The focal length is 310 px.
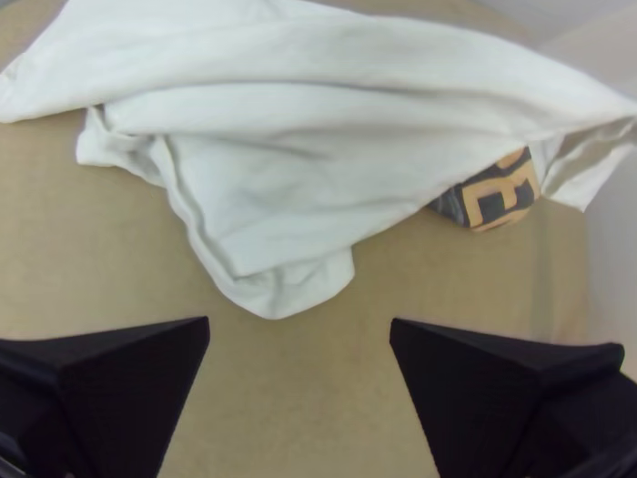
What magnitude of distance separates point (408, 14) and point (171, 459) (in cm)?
57.1

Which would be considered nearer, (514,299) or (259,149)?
(259,149)

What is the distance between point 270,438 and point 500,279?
0.336 metres

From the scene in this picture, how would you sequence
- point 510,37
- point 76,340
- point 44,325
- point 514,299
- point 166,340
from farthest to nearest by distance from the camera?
point 510,37, point 514,299, point 44,325, point 166,340, point 76,340

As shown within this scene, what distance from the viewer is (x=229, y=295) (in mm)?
224

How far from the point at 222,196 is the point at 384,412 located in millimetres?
271

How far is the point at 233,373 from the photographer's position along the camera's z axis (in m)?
0.241

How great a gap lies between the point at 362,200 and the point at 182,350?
6.80 inches

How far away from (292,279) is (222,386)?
0.115m

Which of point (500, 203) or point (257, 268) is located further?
point (500, 203)

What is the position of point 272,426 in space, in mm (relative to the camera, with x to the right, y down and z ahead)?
(-40, 174, 252)

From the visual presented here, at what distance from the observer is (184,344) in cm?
8.2

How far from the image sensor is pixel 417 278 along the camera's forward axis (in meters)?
0.309

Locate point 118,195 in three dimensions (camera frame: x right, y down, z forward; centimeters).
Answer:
(-15.6, -3.6, 21.0)

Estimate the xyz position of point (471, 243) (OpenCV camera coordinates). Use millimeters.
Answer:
(182, 5, 342)

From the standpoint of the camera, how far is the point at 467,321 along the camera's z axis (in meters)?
0.340

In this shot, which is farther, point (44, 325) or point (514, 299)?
point (514, 299)

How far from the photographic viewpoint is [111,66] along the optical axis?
6.80 inches

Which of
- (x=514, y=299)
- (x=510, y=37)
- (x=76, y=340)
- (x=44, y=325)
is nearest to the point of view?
(x=76, y=340)

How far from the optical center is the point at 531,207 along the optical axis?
39.9cm

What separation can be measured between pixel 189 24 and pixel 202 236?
7.86 inches

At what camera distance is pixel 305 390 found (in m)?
0.264

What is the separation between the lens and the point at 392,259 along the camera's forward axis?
29.8 cm
